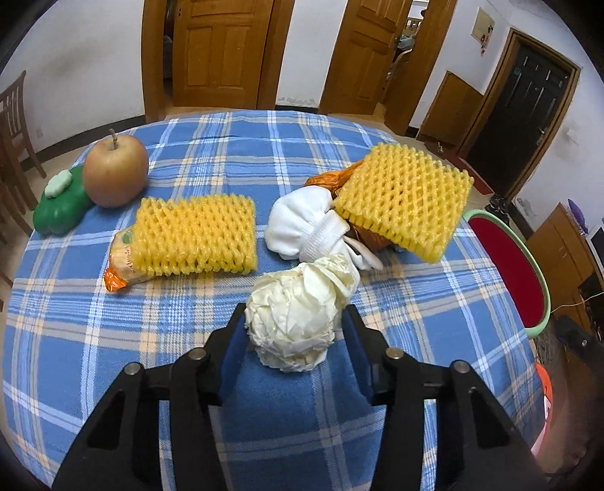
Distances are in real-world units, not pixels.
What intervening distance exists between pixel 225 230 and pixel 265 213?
0.058 metres

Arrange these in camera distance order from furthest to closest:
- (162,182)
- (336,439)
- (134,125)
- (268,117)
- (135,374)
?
1. (134,125)
2. (268,117)
3. (162,182)
4. (336,439)
5. (135,374)

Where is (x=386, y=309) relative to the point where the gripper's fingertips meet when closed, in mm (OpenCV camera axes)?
(64, 9, 27)

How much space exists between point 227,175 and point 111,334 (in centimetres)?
17.6

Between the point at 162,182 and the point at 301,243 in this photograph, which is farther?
the point at 162,182

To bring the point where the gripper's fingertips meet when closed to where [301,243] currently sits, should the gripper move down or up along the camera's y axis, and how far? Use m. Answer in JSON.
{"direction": "up", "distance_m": 0.039}

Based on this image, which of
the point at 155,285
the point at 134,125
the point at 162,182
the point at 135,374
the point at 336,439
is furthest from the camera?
the point at 134,125

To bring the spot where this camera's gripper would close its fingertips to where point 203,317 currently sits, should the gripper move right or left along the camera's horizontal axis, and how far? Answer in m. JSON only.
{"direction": "left", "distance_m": 0.059}

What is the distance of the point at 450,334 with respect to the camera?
153 millimetres

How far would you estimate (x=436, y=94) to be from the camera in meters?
1.590

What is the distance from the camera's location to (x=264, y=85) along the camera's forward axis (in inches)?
54.73

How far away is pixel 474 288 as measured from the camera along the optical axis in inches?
7.45

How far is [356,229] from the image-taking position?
15.5 centimetres

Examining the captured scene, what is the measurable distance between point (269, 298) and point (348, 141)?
0.286 metres

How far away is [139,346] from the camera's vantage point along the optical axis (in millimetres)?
108

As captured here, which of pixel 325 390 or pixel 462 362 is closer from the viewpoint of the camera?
pixel 462 362

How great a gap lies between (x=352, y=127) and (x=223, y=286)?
0.331 metres

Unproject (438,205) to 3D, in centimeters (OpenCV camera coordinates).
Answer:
(8.6, -2.7, 12.3)

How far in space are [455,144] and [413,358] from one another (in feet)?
10.016

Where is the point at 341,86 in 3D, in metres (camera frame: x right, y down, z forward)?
(0.381, -1.487, 1.713)

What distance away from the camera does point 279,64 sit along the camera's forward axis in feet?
4.012

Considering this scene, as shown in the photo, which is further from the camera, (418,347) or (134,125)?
(134,125)

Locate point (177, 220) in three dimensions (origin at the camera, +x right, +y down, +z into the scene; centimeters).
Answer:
(-7.7, -1.9, 13.3)

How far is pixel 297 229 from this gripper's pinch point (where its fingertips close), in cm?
5.0

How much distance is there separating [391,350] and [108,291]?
0.177 meters

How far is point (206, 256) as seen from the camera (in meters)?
0.127

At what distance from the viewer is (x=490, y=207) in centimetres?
137.4
